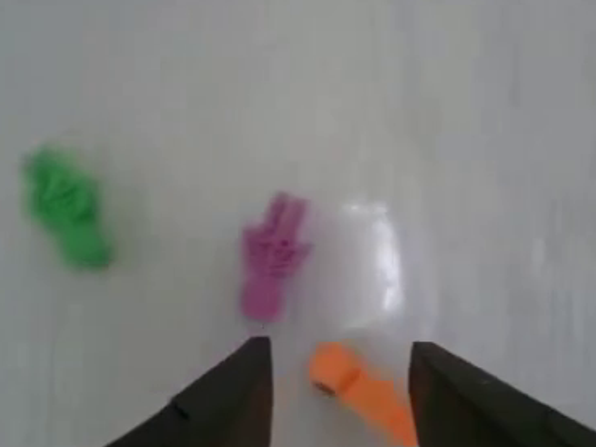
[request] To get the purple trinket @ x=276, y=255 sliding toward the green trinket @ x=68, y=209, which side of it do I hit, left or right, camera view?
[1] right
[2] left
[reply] [1]
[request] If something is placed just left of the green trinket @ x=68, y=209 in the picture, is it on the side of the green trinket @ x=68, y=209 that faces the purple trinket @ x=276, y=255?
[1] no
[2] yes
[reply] [1]
